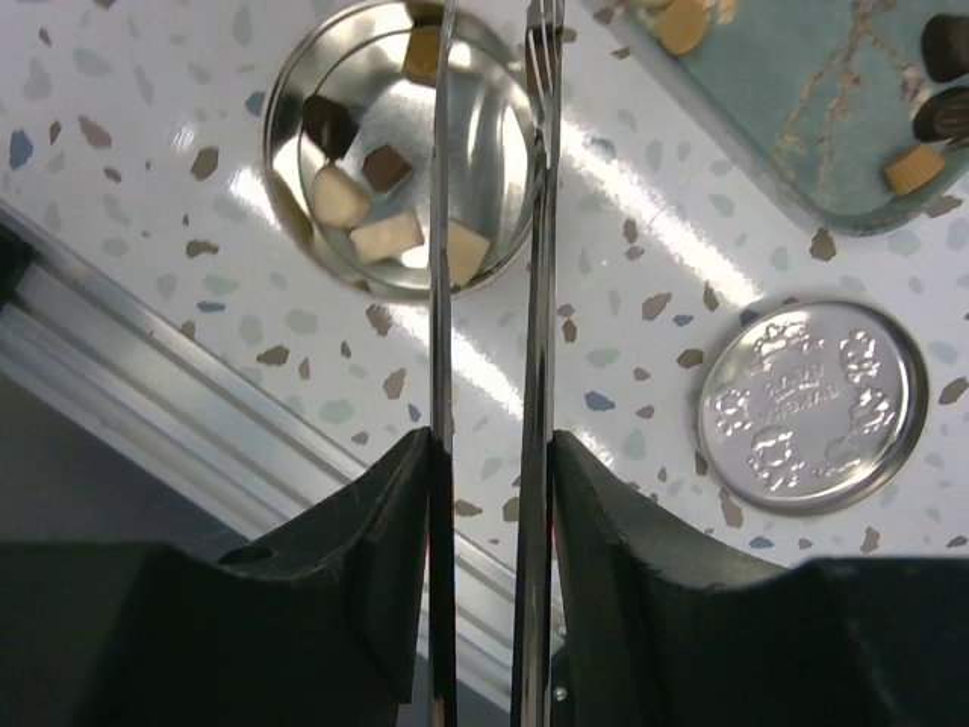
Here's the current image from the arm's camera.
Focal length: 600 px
Distance, please: fingertips to the round tin at <815, 400>.
A) 572 millimeters B) 290 millimeters
B)

Side of the tray at <819, 82> with respect to the end effector: left or right?
A) right B) left
A)

Forward distance along the gripper's axis, fingertips to the tray at <819, 82>?
A) 427 millimeters B) 771 millimeters C) 236 millimeters D) 1393 millimeters
C)

